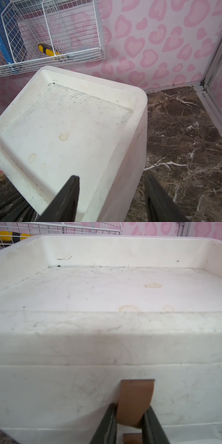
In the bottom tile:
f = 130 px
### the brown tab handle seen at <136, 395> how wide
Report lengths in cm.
That'd be about 1.9cm.

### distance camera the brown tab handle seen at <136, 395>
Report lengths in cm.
Approximately 7.4cm.

